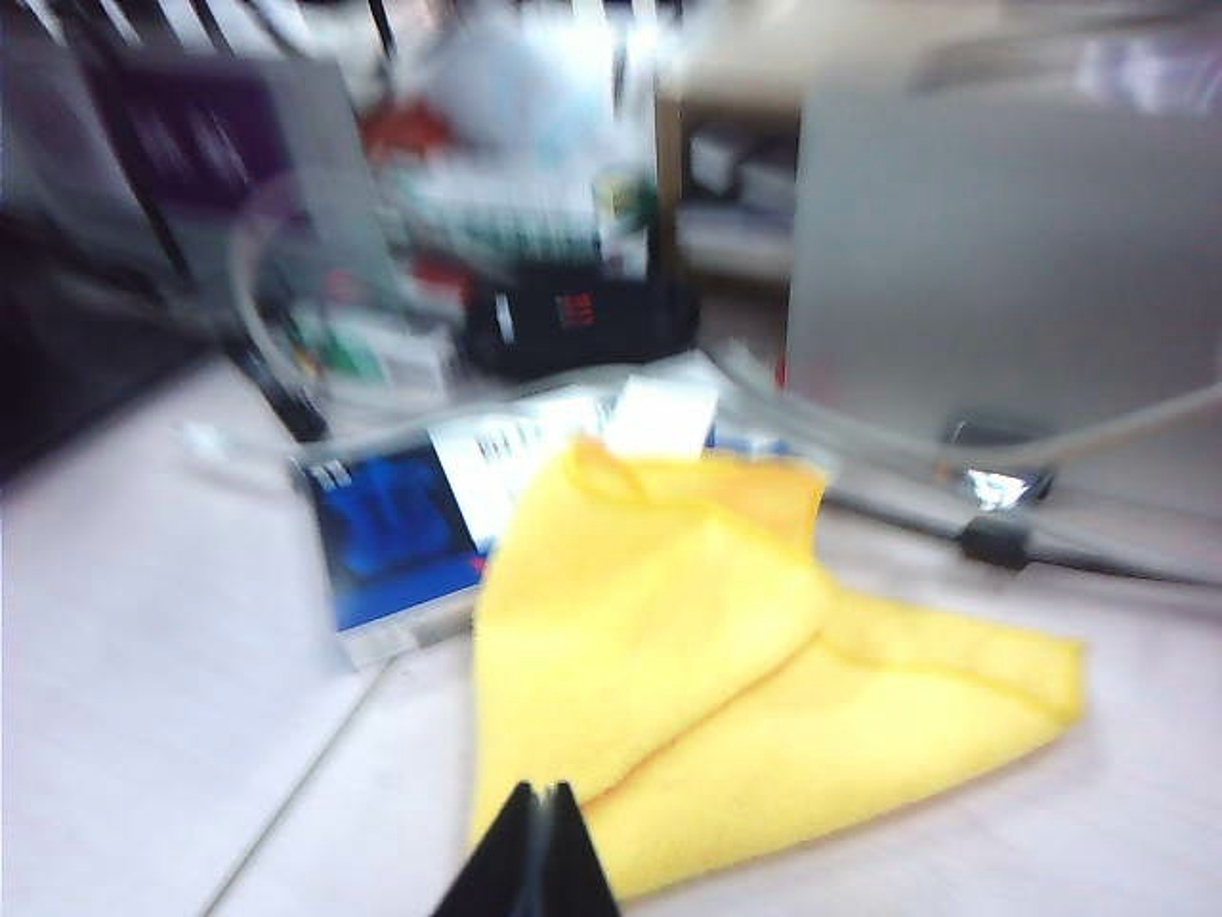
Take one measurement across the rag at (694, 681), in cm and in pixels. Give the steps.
Real size ≈ 18.8 cm
Edges: (473, 656), (1071, 724)
Apparent size = √((1071 − 473)² + (724 − 656)²) = 602 px
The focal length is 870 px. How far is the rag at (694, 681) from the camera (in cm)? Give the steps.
Distance = focal length × real size ÷ apparent size = 870 × 18.8 ÷ 602 = 27.2 cm
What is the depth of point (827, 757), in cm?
25.5
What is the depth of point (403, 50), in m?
0.452
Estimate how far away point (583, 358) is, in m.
0.399
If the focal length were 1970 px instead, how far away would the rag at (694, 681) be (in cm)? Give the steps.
Distance = focal length × real size ÷ apparent size = 1970 × 18.8 ÷ 602 = 61.5 cm
